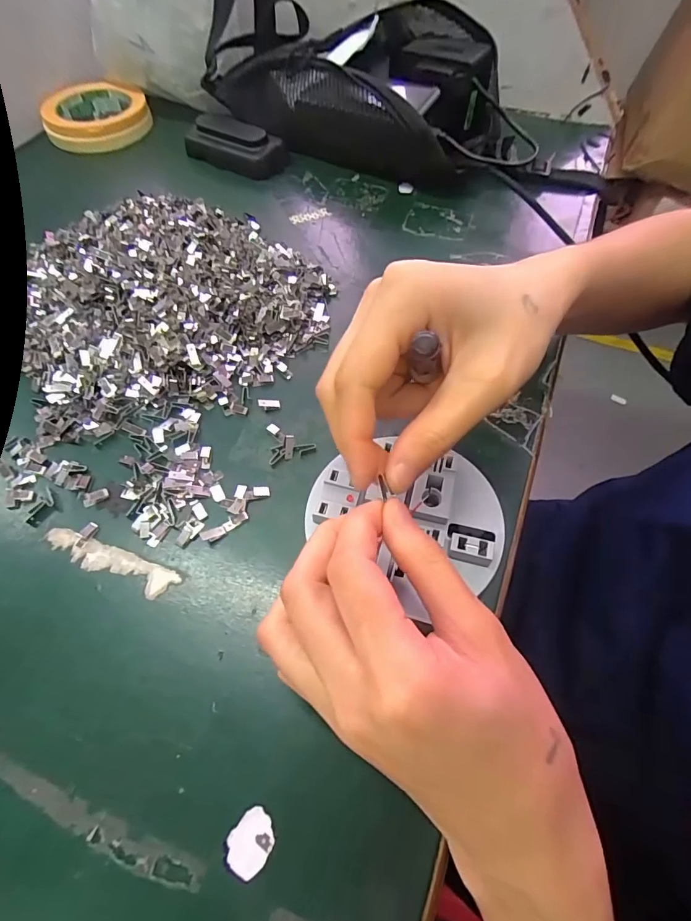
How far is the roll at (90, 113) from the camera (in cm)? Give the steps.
Opposite edges: (42, 126), (150, 109)
True span ≈ 12.3 cm
Apparent span = √((150 - 42)² + (126 - 109)²) = 109 px
Focal length ≈ 440 px
Depth = focal length · true span / apparent span = 440 · 12.3 / 109 = 49.7 cm
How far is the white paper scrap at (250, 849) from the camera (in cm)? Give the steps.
Opposite edges: (250, 808), (250, 881)
True span ≈ 3.0 cm
Apparent span = 881 - 808 = 73 px
Depth = focal length · true span / apparent span = 440 · 3.0 / 73 = 18.1 cm
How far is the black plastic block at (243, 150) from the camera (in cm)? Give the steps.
Opposite edges: (189, 129), (286, 166)
True span ≈ 10.2 cm
Apparent span = √((286 - 189)² + (166 - 129)²) = 104 px
Depth = focal length · true span / apparent span = 440 · 10.2 / 104 = 43.2 cm
